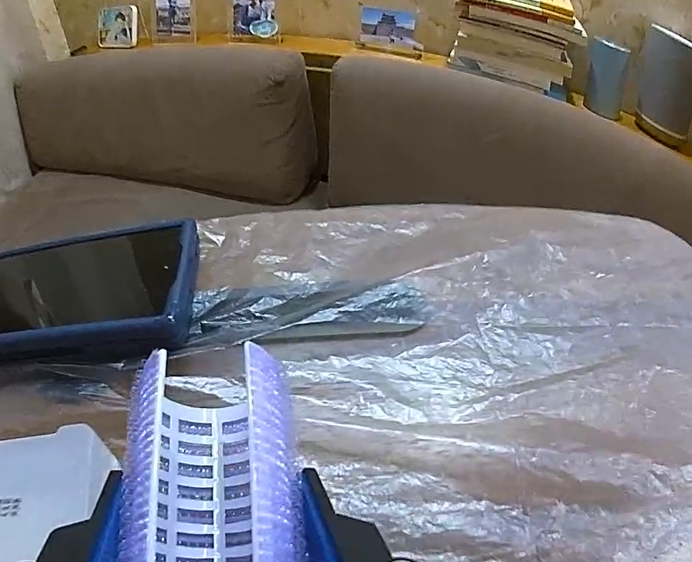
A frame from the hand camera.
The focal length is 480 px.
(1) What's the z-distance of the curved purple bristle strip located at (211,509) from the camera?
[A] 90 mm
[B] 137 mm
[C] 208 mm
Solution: A
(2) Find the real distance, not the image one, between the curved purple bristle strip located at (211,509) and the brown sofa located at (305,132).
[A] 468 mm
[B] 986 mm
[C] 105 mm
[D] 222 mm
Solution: B
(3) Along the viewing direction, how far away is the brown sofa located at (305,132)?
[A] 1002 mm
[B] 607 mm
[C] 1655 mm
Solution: A
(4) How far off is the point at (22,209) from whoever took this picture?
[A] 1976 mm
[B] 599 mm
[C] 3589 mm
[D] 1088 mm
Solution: D
